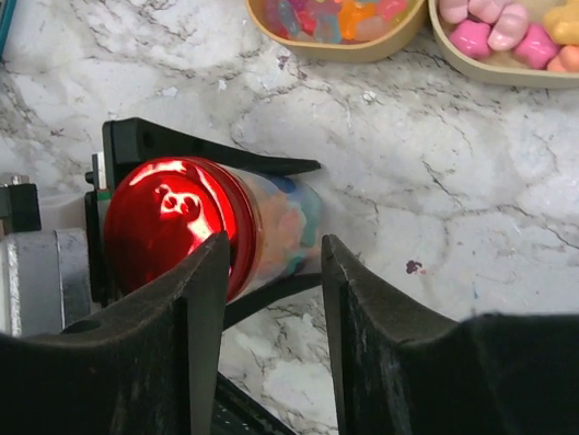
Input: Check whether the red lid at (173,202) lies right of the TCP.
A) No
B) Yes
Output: A
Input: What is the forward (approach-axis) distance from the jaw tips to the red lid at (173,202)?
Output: 22 mm
